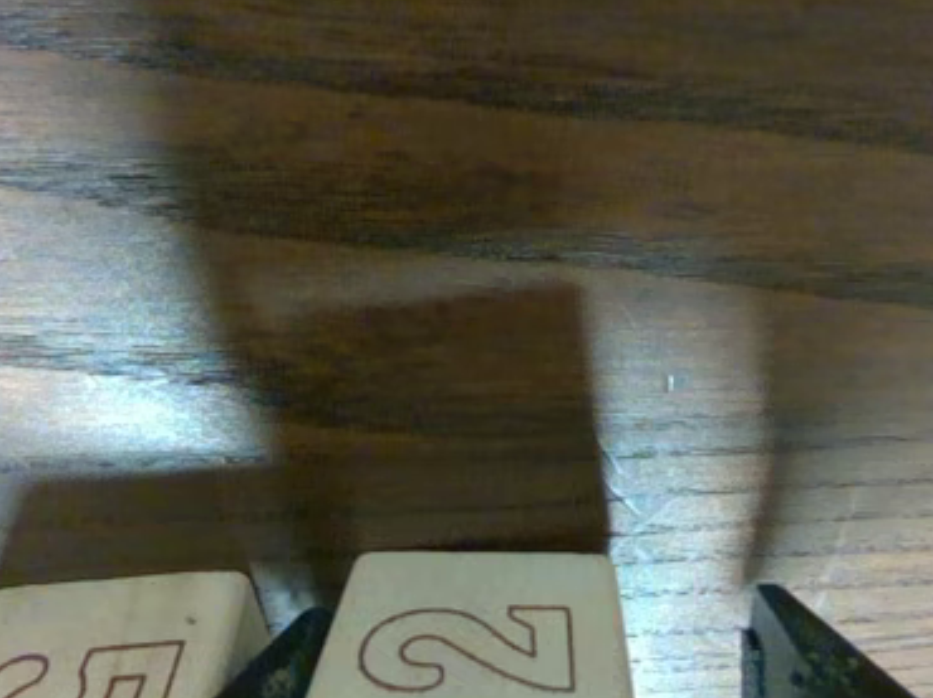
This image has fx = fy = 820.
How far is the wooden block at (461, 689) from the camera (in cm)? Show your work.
True size ≈ 2.9 cm
Endpoints: (311, 689), (631, 689)
Size in the image = 631 − 311 = 320 px
Depth = focal length × true size / size in the image = 820 × 2.9 / 320 = 7.4 cm
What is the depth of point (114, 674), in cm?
8.1
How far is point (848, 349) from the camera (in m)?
0.085
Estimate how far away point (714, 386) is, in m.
0.086
